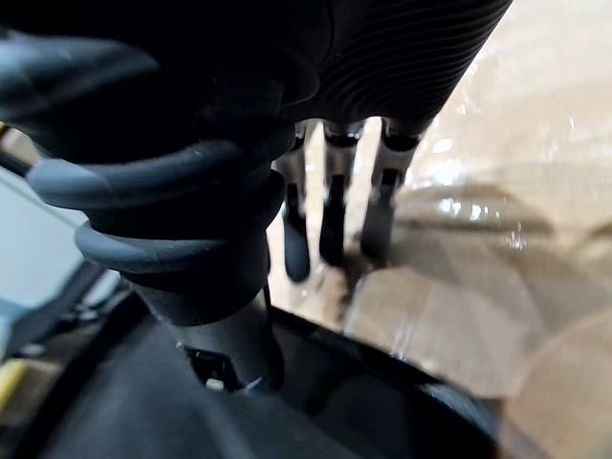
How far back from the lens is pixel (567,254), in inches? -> 5.9 in
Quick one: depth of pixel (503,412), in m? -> 0.124 m
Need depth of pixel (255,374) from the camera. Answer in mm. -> 106 mm
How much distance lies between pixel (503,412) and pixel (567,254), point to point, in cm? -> 8.7 cm
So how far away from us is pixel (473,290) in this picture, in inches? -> 6.4 in
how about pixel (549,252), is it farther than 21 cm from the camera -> no
